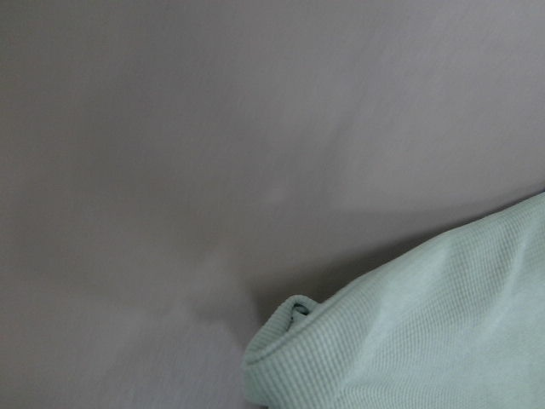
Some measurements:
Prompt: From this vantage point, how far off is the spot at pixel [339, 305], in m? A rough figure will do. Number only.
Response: 0.16

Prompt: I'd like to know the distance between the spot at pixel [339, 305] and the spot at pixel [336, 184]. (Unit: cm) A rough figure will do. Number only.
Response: 5

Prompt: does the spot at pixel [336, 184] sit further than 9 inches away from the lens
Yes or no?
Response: no

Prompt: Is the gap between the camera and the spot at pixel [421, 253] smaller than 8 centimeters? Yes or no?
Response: no

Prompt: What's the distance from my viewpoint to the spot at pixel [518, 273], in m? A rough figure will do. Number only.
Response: 0.21

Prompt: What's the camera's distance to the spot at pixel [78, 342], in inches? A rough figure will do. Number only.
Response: 6

